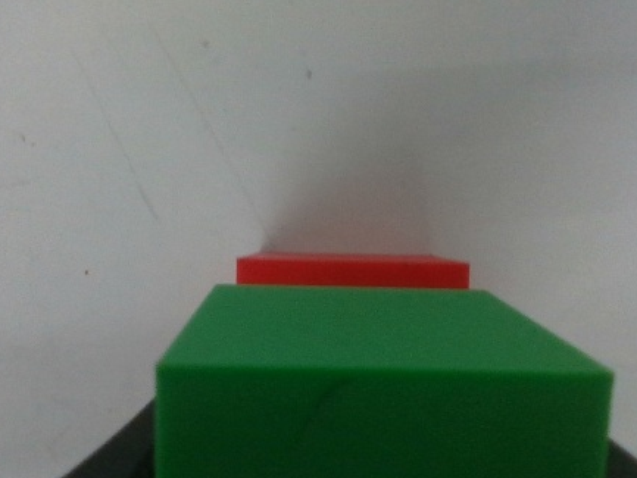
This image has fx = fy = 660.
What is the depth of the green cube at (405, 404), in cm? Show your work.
True size ~ 5.2 cm
Opposite edges: (158, 404), (609, 404)
Apparent size = 609 - 158 = 451 px
Depth = focal length * true size / apparent size = 660 * 5.2 / 451 = 7.6 cm
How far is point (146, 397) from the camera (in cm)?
18.6
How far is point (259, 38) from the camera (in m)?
0.186
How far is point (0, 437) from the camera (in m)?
0.186
